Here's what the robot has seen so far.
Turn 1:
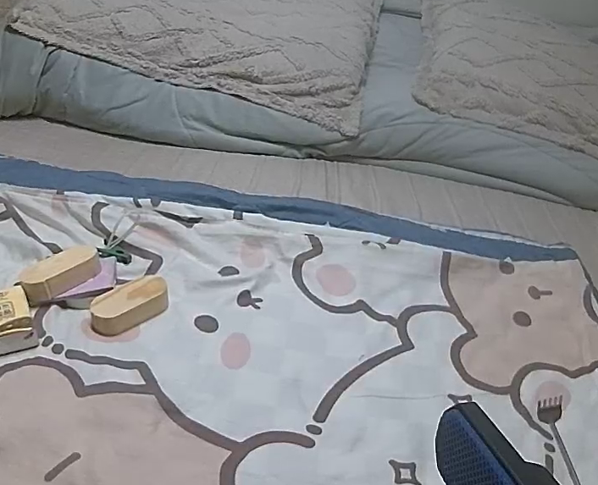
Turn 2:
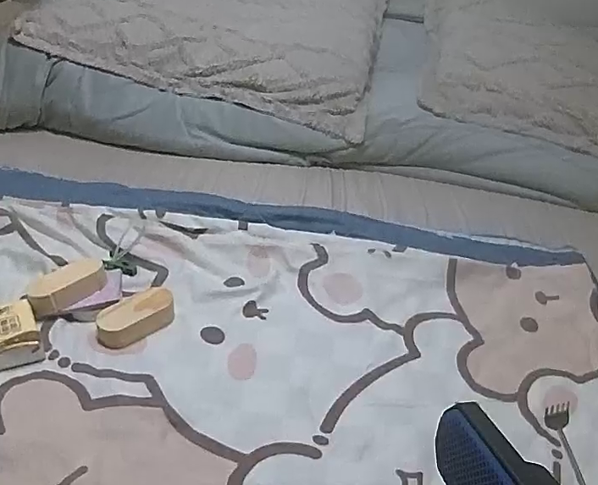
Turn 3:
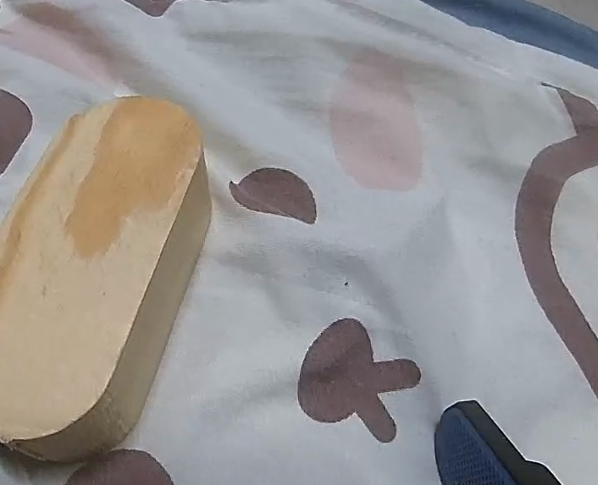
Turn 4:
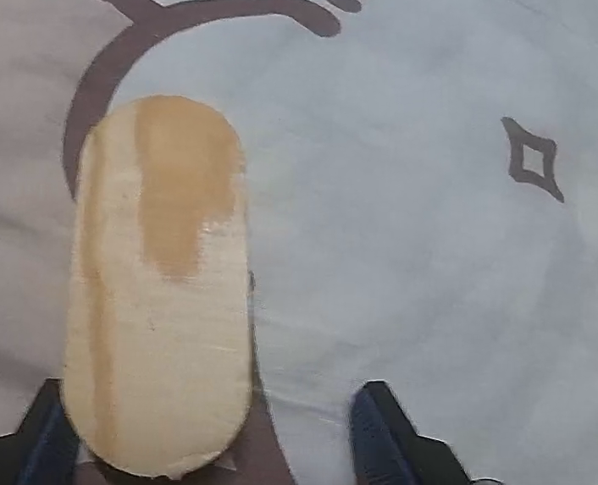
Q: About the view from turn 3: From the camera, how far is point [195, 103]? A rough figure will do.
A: About 0.15 m.
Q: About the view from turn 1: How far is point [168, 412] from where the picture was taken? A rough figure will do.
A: Around 0.41 m.
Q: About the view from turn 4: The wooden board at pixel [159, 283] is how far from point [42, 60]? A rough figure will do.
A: It's about 0.09 m.
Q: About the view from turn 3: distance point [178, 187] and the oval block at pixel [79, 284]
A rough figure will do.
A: 0.03 m or so.
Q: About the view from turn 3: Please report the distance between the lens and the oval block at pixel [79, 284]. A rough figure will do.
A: About 0.09 m.
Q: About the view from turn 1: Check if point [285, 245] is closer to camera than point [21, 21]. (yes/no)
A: Yes
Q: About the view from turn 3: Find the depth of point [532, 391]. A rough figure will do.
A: Estimated at 0.11 m.
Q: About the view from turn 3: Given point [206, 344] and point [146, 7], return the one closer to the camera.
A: Going with point [206, 344].
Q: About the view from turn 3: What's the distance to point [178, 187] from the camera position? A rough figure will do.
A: About 0.11 m from the camera.
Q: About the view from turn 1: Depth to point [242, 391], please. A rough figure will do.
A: I'd say 0.44 m.
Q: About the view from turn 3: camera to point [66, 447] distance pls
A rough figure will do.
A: Maybe 0.08 m.
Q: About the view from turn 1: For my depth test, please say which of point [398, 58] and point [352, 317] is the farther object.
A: That would be point [398, 58].
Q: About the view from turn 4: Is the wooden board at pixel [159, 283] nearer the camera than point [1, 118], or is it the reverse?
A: That's the wooden board at pixel [159, 283].
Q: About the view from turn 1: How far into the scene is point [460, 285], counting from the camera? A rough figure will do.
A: Looks like 0.62 m.
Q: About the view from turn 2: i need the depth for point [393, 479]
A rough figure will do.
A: Depth: 0.39 m.
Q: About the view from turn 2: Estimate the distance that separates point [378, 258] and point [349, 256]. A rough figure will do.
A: Estimated: 0.03 m.
